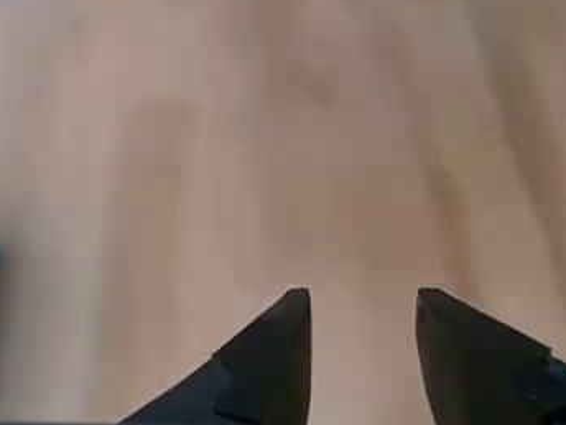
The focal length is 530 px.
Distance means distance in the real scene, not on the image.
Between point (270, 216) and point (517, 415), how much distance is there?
0.236 metres

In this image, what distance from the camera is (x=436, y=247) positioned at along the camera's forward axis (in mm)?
267

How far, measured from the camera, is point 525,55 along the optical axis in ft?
1.030

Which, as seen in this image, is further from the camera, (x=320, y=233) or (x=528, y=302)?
(x=320, y=233)

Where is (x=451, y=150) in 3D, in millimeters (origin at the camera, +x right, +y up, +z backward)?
(94, 34, -292)

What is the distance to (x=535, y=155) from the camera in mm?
281

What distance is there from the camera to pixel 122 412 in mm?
258

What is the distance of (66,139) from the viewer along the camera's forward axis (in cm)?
35.1

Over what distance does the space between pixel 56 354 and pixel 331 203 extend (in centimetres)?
16.3

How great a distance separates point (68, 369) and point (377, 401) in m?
0.156

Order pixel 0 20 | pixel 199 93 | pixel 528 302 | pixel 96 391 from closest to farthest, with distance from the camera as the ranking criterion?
pixel 528 302 < pixel 96 391 < pixel 199 93 < pixel 0 20

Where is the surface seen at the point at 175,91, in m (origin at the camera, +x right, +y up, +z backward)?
(-0.069, 0.078, -0.353)

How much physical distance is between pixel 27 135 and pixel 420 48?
0.850 feet

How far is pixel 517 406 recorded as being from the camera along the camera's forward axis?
0.204ft

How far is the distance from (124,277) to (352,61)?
189mm

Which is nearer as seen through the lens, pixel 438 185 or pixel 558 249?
pixel 558 249

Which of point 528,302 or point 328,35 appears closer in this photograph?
point 528,302

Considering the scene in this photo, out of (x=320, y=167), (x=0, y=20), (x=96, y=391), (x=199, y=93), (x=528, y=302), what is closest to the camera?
(x=528, y=302)

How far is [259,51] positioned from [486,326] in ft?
0.996

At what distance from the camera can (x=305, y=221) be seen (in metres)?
0.289

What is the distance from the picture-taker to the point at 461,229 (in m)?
0.269

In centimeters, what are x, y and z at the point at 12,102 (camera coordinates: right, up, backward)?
(-18.4, 7.4, -37.7)

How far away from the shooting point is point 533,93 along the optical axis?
0.300 metres
